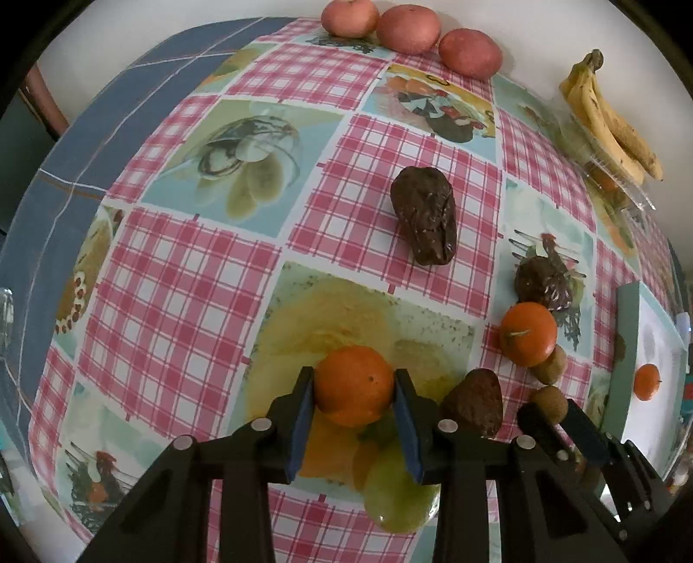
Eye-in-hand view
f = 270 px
Query: How far from the green fruit at (396, 498) is the spot at pixel (528, 208), in cm? Reply in plain English.
Result: distance from the spot at pixel (528, 208) to the green fruit at (396, 498) is roughly 20.8 centimetres
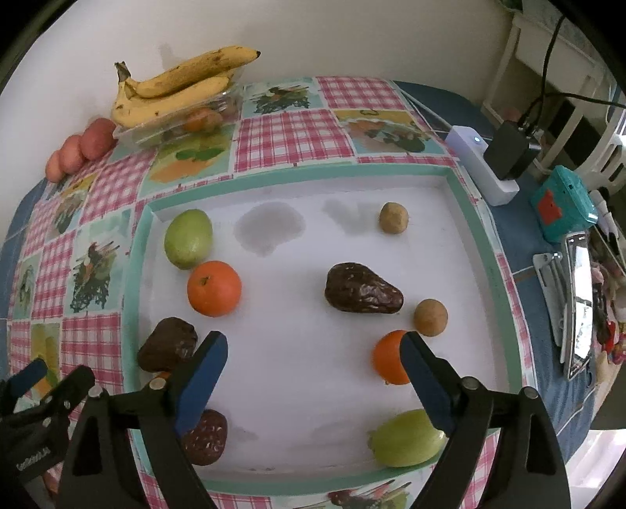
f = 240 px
Query: How far from the green fruit at (188, 238) is the white power strip at (481, 168), in cm? Reply in plain English.
Result: distance from the white power strip at (481, 168) to the green fruit at (188, 238) is roughly 30.4 centimetres
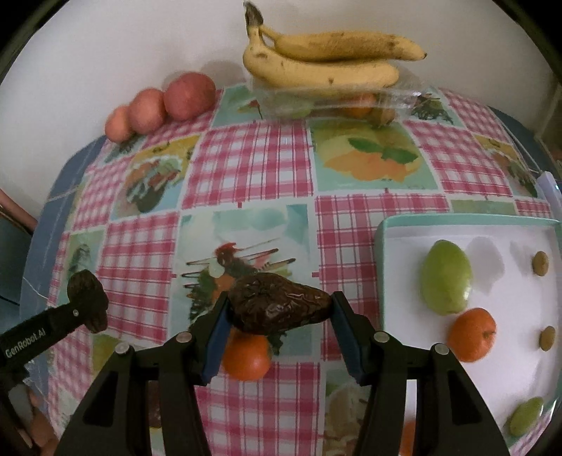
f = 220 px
Query: How far from the spot at pixel (398, 94) is the orange at (246, 358), in cm? Reply in plain English.
Result: distance from the orange at (246, 358) to the spot at pixel (398, 94) is roughly 24.4 centimetres
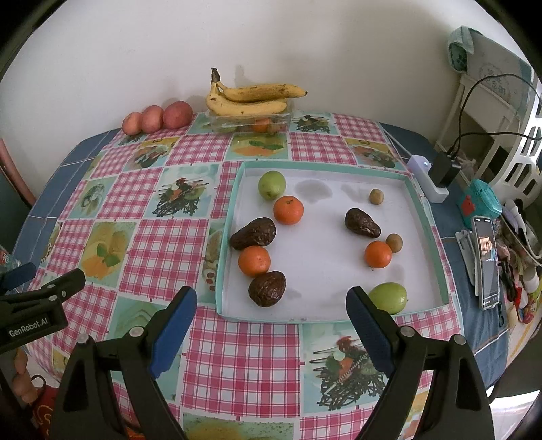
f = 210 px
Query: How far from the white tray at (333, 259) is the small brown fruit at (376, 196), in cm? Reply in plain English.
Result: distance from the small brown fruit at (376, 196) to the white tray at (333, 259) is roughly 12.6 centimetres
